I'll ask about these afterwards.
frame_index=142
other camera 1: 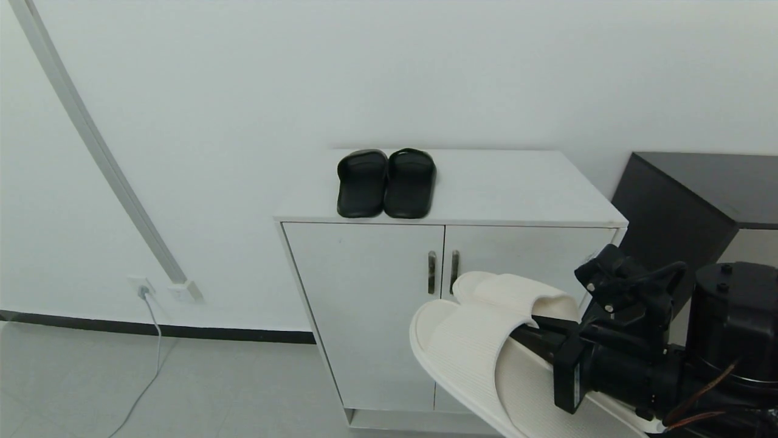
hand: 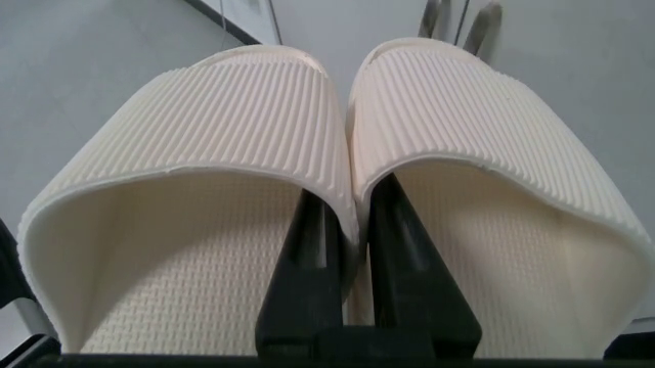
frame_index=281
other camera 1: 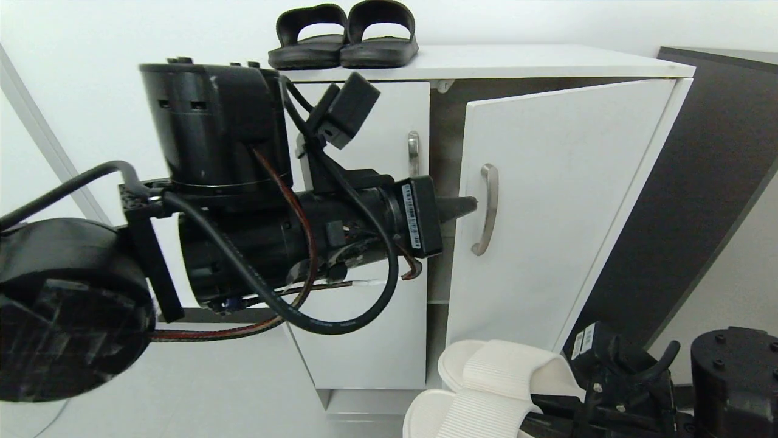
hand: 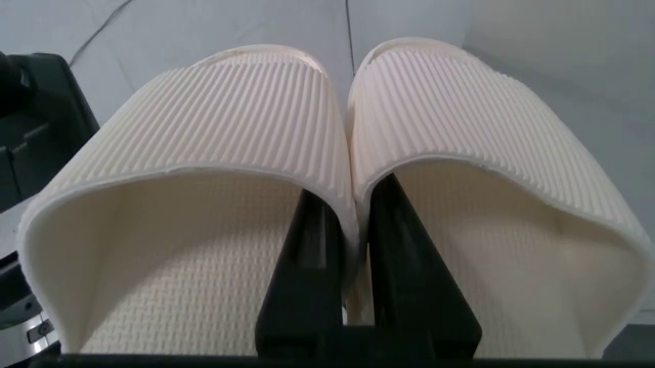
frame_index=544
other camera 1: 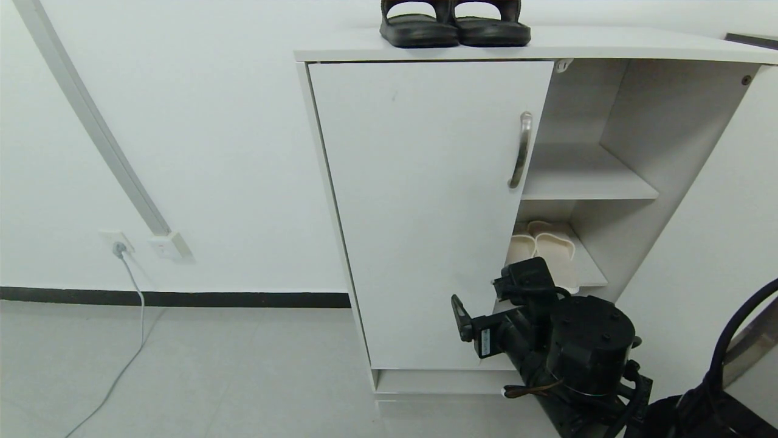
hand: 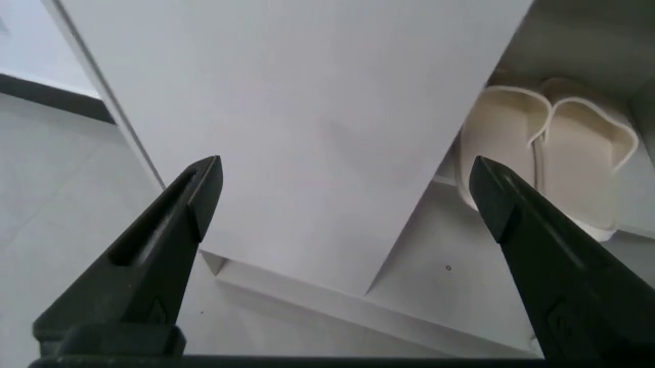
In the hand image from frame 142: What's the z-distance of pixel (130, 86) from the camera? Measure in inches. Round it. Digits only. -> 55
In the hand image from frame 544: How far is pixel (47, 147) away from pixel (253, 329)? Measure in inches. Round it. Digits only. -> 26
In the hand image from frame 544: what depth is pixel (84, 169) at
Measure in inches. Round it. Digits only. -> 31
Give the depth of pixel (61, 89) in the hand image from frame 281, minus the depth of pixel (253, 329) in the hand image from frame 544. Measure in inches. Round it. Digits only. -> -5
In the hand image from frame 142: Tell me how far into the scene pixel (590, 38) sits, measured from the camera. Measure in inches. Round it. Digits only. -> 8
